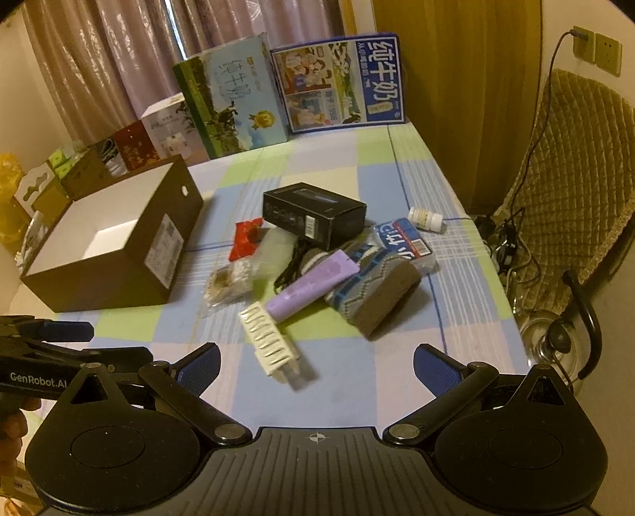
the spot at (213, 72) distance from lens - 50 cm
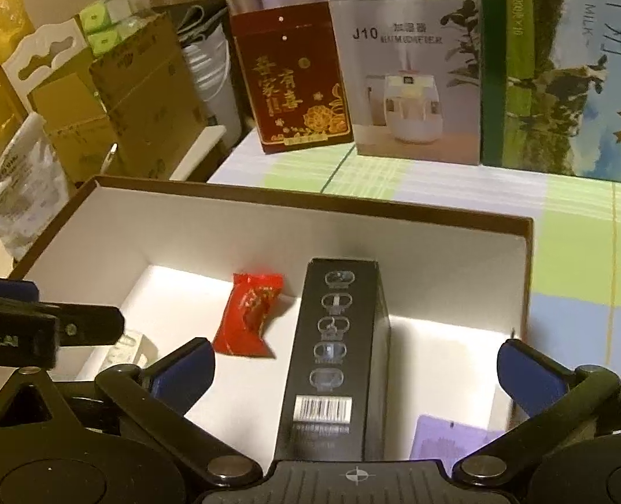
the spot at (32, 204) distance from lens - 90 cm
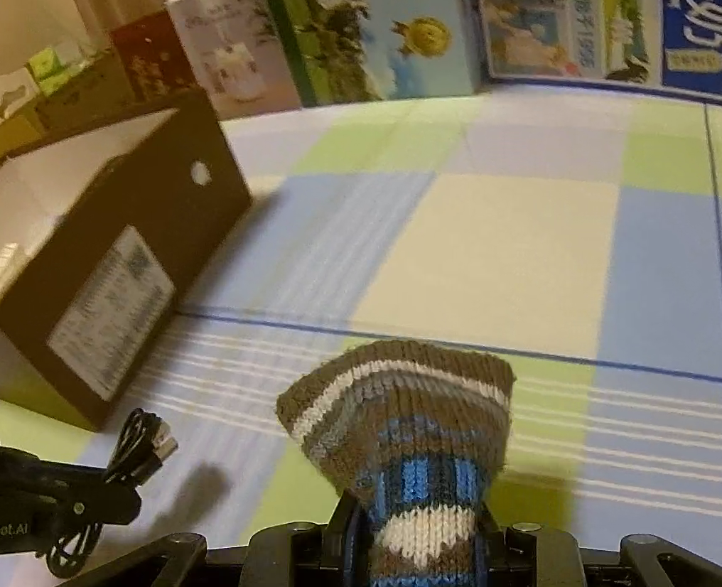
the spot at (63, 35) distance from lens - 169 cm
